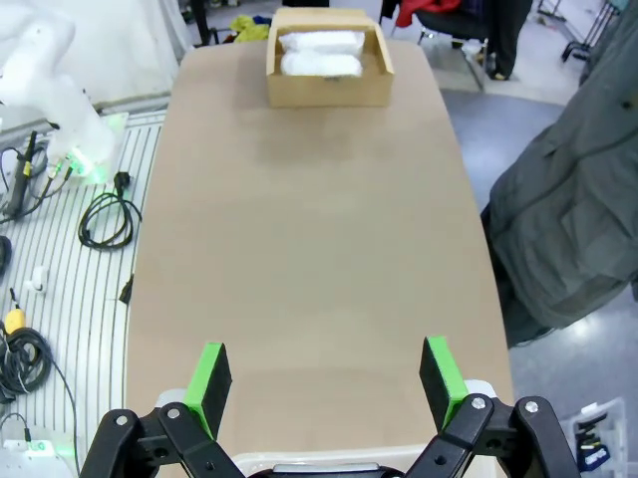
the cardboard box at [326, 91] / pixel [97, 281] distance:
620 mm
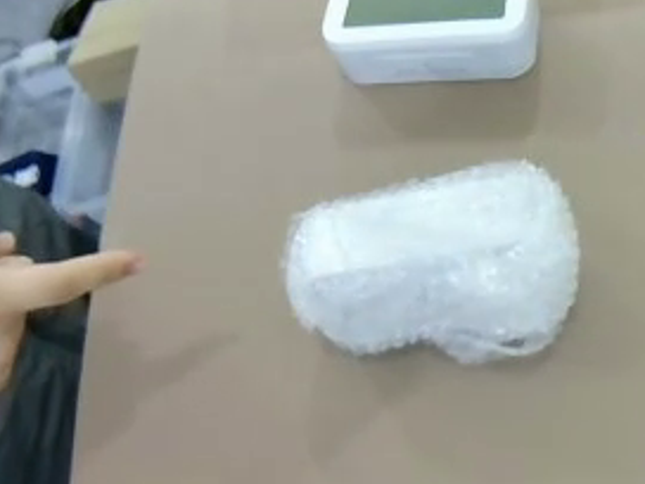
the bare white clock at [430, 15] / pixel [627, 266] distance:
204 mm
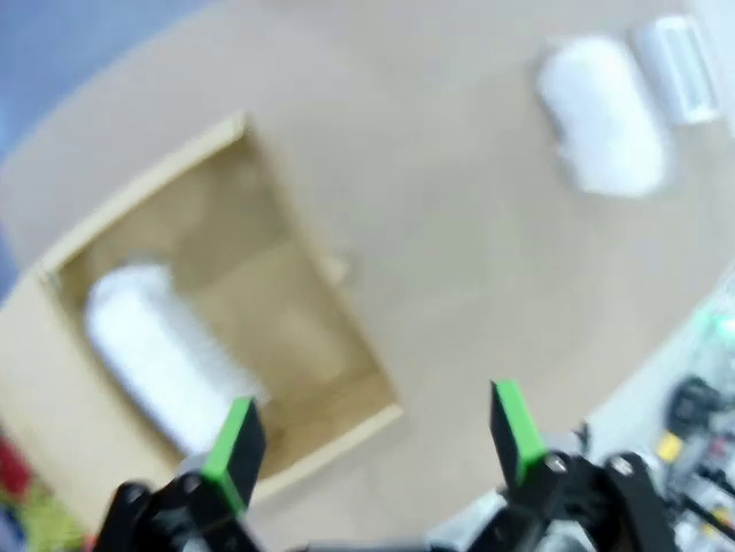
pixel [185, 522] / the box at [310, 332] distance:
282 mm
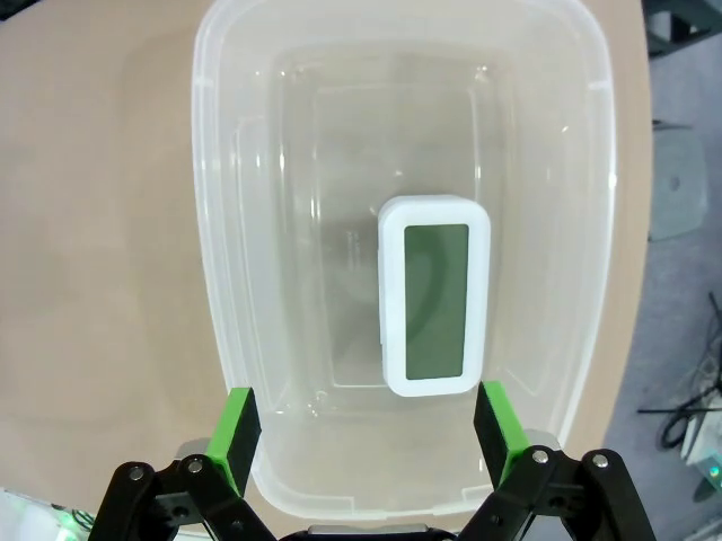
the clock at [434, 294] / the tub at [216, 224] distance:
142 mm
